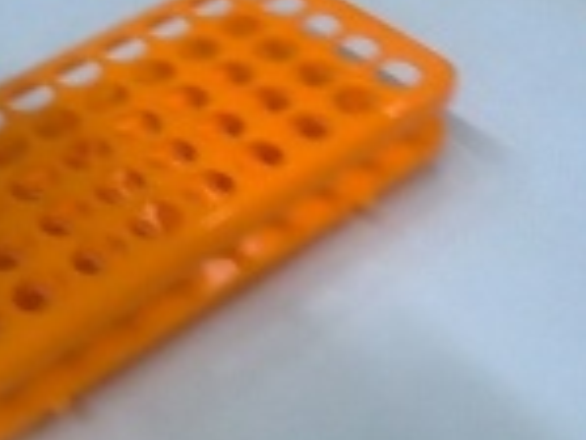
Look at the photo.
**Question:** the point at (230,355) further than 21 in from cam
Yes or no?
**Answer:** No

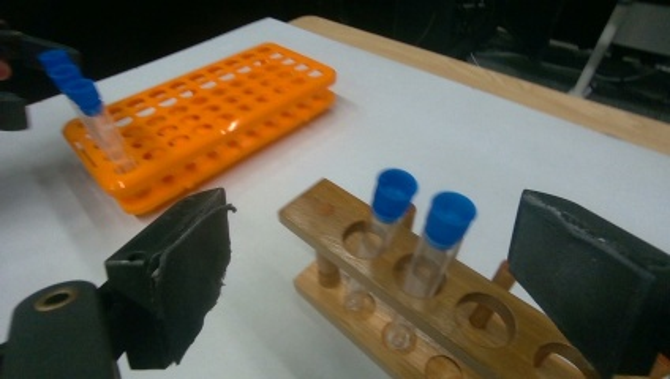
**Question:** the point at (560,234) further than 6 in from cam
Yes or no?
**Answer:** No

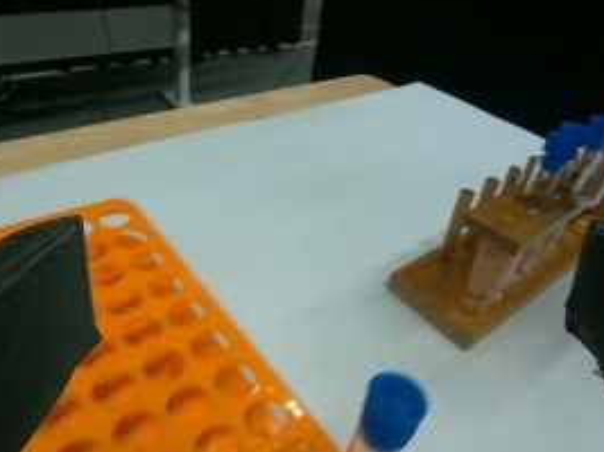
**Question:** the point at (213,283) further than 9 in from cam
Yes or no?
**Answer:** Yes

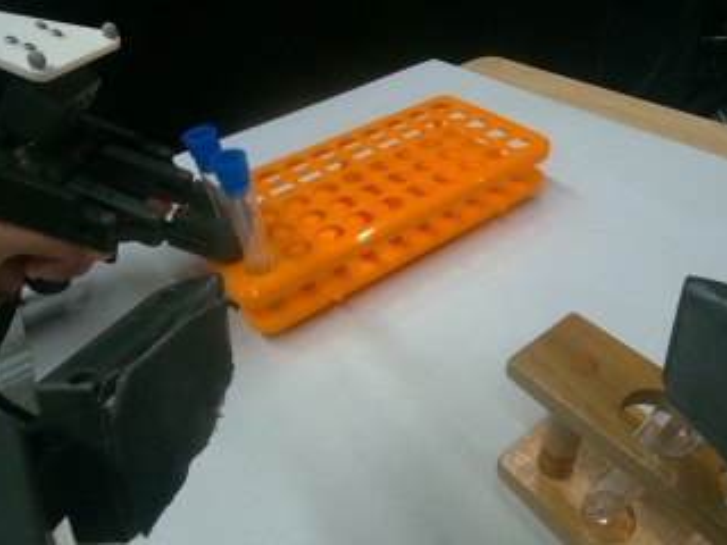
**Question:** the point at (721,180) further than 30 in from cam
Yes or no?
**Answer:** No

